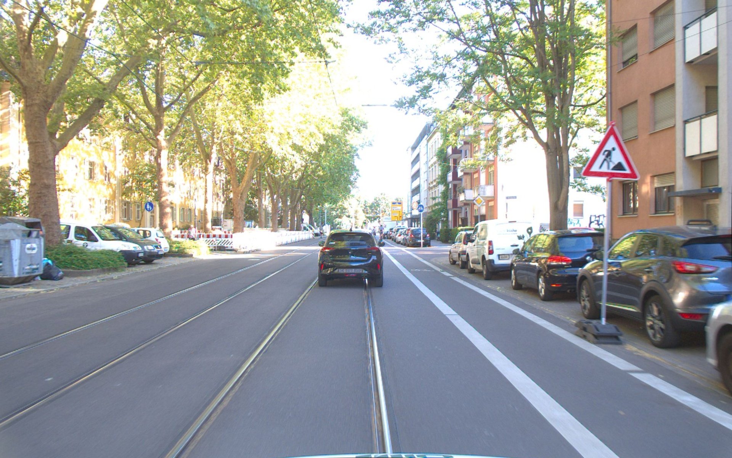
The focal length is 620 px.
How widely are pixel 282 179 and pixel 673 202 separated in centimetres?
5877

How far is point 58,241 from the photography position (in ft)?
69.7

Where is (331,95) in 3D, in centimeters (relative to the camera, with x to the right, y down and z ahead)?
(-340, -1037, 5157)

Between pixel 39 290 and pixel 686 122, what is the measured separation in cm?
1992

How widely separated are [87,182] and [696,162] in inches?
1766

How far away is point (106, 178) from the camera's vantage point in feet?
174

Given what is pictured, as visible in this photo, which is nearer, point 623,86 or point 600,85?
point 623,86

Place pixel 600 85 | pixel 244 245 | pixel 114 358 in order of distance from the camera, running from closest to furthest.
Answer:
pixel 114 358 → pixel 600 85 → pixel 244 245

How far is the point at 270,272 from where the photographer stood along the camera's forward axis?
68.8ft

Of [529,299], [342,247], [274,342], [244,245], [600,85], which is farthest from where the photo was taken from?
[244,245]

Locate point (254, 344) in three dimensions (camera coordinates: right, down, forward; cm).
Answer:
(-155, 149, 812)

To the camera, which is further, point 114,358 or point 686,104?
point 686,104

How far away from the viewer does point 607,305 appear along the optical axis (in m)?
10.3

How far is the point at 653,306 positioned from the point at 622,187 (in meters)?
18.5

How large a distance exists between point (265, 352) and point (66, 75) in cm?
1745

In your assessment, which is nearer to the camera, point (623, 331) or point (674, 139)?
point (623, 331)

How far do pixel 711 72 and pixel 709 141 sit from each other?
2.83 meters

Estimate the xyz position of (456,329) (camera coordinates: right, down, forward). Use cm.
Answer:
(129, 151, 937)

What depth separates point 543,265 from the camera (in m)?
13.4

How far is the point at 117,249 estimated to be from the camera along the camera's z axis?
2387 centimetres

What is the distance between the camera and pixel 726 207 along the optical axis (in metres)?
17.8

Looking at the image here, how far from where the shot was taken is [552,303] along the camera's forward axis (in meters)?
12.6

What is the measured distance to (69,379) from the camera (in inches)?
250
